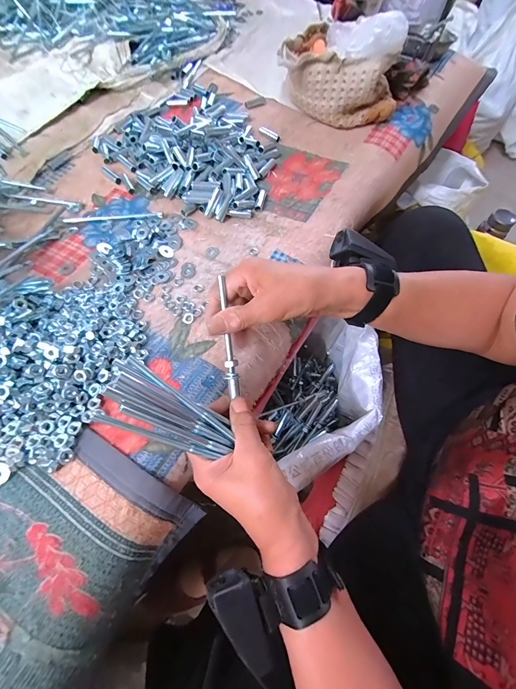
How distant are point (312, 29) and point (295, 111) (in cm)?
11.5

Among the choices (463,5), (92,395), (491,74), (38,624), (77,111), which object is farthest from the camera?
(463,5)

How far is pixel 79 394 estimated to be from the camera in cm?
33.5

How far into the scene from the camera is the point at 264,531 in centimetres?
24.1

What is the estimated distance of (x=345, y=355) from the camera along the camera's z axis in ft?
1.641

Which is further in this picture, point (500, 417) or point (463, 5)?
point (463, 5)

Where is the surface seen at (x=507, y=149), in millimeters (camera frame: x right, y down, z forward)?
(1134, -885, 1426)

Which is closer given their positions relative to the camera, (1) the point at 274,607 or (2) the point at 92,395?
(1) the point at 274,607

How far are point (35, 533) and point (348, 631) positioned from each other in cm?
27.0

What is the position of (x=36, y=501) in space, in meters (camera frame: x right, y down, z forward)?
(-0.204, 0.144, 0.289)

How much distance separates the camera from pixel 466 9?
1.029 meters

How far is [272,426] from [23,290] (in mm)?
340

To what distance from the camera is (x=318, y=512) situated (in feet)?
1.547

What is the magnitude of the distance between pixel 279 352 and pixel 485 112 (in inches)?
52.95

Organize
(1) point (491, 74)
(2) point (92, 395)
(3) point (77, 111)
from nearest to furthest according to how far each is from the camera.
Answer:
(2) point (92, 395) → (3) point (77, 111) → (1) point (491, 74)

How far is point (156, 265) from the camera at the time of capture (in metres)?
0.432

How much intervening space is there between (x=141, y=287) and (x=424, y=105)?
26.21 inches

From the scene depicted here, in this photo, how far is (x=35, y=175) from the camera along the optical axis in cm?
50.9

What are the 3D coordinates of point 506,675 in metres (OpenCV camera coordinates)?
(0.163, 0.218, 0.206)

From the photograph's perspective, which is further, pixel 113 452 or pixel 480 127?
pixel 480 127

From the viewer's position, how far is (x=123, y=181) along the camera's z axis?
500 mm

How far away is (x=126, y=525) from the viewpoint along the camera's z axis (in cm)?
27.9

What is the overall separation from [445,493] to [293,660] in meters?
0.191
